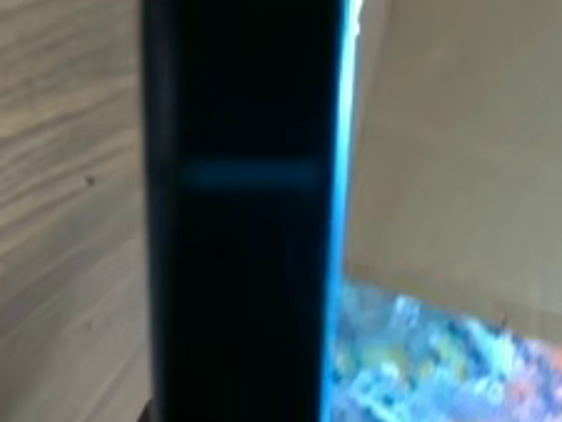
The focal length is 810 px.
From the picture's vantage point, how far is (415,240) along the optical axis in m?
1.063

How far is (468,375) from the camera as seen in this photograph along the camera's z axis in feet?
3.680

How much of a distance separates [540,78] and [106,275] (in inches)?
28.47

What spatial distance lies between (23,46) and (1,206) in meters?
0.051

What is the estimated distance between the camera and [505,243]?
102.8cm

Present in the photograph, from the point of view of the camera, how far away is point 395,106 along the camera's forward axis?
39.56 inches

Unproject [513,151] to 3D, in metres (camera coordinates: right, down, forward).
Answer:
(0.277, -0.073, 0.982)

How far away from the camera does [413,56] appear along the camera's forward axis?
38.42 inches

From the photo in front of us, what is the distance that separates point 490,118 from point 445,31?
0.386ft

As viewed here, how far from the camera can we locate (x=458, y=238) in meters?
1.045

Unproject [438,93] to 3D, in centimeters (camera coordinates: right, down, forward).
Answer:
(18.9, -14.3, 98.3)

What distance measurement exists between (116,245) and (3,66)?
0.136 meters

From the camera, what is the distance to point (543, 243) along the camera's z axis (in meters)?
1.014

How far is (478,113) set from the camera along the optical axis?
0.977 m

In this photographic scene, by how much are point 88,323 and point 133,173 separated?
0.067 meters

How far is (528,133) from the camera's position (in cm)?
96.8

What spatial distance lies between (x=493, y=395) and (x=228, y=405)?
1125 millimetres

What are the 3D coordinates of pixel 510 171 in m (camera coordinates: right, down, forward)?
(0.276, -0.050, 0.991)
